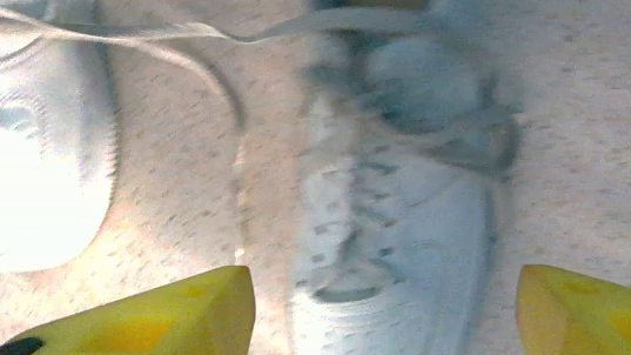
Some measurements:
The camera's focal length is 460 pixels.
sideways alignment to the shoe at pixel (55,104) = 18.2 centimetres left.
the shoe at pixel (55,104) approach depth from fingertips = 16.3 centimetres.
